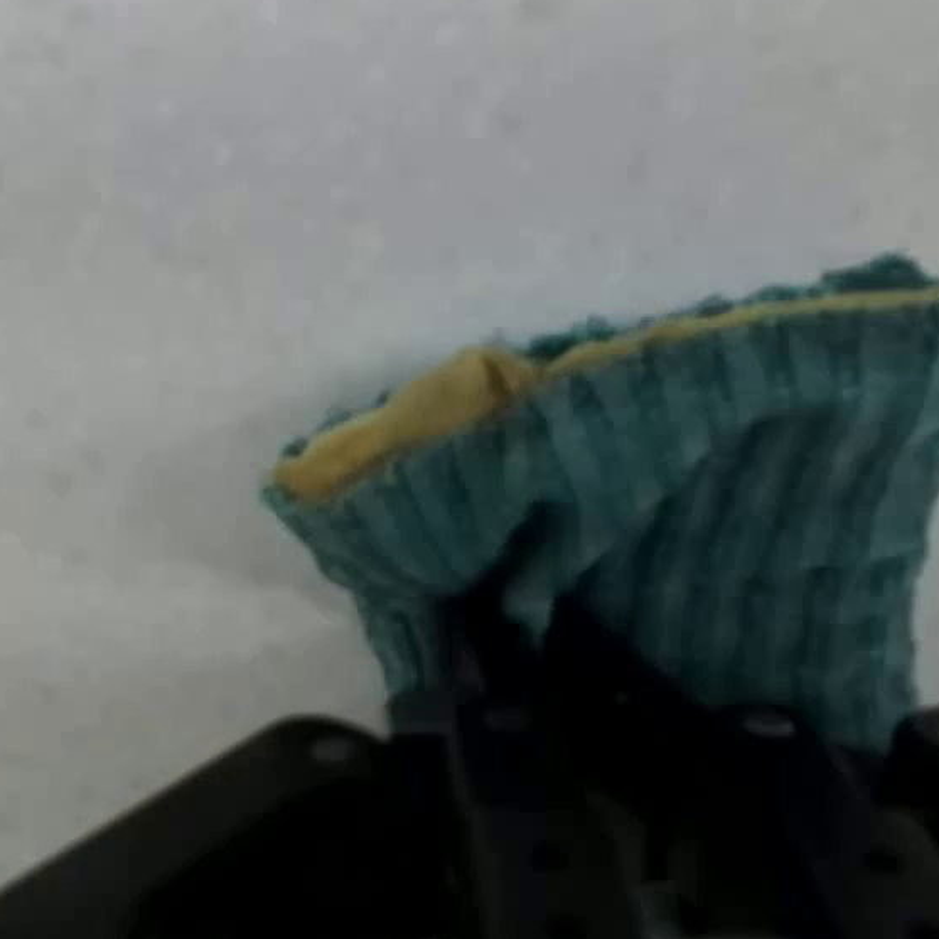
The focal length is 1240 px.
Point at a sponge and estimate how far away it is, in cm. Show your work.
Pixel: (793, 496)
Edges: (298, 437), (935, 509)
Apparent size = √((935 - 298)² + (509 - 437)²) = 641 px
Physical size ≈ 7.5 cm
Depth = focal length · physical size / apparent size = 1240 · 7.5 / 641 = 14.5 cm
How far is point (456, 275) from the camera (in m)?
0.15
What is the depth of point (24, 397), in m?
0.17
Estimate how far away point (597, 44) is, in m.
0.14
